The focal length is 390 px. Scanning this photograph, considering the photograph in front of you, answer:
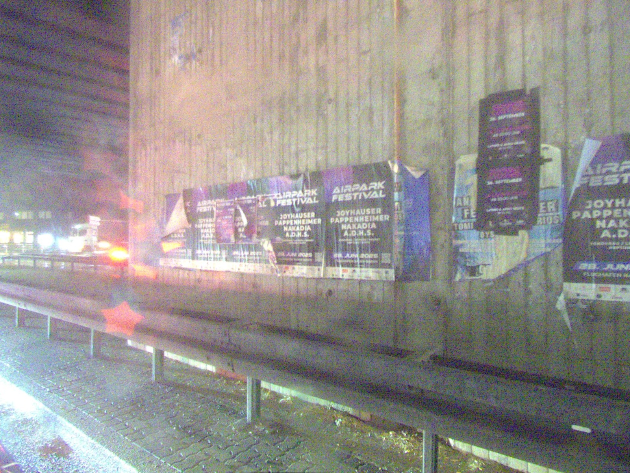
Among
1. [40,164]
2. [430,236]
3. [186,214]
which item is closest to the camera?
[430,236]

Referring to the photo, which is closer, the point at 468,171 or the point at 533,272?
the point at 533,272

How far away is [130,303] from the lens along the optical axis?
332 inches

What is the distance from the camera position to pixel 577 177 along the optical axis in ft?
7.28

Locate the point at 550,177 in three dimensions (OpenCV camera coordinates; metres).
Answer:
(1.30, -0.32, 2.28)

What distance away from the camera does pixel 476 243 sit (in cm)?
250

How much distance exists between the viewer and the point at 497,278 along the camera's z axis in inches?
95.0

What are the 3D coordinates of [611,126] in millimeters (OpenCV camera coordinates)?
(1528, -553, 2138)

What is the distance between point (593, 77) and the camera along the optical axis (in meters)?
2.18

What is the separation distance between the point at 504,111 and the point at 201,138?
2.87 metres

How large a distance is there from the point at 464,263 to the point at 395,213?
22.4 inches

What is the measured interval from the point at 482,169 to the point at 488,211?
257 mm

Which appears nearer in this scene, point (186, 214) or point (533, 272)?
point (533, 272)

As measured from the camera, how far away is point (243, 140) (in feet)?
12.1

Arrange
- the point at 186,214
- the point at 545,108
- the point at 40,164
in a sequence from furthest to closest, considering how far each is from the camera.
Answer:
the point at 40,164 > the point at 186,214 > the point at 545,108

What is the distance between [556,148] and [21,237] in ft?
227

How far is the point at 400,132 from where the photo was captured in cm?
282

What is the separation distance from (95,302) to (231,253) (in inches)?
255

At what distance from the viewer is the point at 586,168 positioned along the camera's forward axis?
7.18 feet

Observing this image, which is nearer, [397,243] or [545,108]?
[545,108]

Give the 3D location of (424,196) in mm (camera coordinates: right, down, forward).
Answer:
(747, -264, 2759)

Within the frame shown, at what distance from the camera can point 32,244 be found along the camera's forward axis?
60.6 m

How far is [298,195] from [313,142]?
432 millimetres
